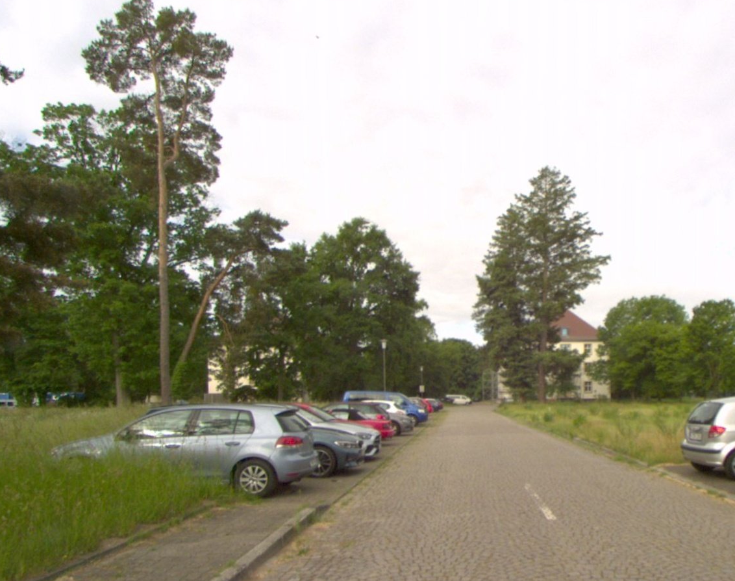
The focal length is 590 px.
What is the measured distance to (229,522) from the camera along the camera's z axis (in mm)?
7708

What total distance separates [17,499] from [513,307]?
227ft

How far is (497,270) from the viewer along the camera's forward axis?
73.2 metres

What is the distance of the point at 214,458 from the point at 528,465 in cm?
669

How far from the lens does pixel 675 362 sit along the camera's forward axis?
66052mm

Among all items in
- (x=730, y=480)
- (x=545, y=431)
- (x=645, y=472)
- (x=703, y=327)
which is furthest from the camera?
(x=703, y=327)

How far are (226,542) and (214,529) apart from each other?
2.67 ft

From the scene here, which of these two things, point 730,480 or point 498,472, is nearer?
point 730,480

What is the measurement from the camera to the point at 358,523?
25.8ft

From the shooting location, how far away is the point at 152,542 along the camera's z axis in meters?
6.62

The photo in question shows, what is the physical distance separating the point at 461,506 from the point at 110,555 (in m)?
4.61

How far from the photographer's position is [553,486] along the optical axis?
9.57 m

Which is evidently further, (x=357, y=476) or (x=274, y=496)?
(x=357, y=476)

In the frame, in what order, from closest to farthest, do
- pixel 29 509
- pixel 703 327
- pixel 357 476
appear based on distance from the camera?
1. pixel 29 509
2. pixel 357 476
3. pixel 703 327

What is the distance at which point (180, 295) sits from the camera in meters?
61.2

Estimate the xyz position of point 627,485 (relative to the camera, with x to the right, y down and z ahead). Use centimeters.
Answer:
(460, 337, 942)

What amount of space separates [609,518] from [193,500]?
5456mm

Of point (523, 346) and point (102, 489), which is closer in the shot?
point (102, 489)

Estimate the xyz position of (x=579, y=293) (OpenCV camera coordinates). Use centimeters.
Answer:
(2476, 5, 6629)

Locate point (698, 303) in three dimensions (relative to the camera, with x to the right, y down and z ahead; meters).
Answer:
(36.23, 0.88, 59.71)

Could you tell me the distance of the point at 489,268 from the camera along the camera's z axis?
7538 cm

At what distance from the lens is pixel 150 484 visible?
7261 millimetres

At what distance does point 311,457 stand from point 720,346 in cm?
6077
